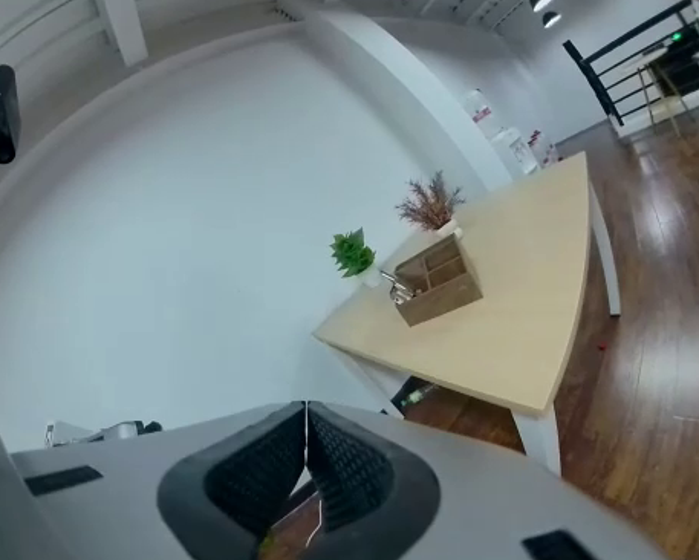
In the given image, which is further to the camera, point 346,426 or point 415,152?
point 415,152

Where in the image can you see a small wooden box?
(439, 280)

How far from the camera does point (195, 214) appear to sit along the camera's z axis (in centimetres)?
94.3

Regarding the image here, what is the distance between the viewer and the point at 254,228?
1067mm

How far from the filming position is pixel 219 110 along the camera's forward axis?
1.031m

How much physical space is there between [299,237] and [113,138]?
46.58 inches

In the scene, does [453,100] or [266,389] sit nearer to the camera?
[266,389]

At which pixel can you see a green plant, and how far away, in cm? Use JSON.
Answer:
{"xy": [354, 253], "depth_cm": 100.8}

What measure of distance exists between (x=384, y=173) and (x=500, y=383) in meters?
1.421

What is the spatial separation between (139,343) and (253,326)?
1.787 ft

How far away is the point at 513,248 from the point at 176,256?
125.4 cm

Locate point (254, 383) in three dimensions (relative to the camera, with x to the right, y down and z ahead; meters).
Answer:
(-0.440, 0.494, 0.984)

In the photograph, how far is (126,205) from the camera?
0.786 metres

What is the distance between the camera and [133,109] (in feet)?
2.612

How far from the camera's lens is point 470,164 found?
1487 mm

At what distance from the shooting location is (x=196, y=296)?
91.4 cm

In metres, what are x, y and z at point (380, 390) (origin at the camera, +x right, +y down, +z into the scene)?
(0.186, 0.623, 1.250)

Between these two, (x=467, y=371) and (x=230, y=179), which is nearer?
(x=467, y=371)

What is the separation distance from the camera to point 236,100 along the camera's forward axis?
3.547ft
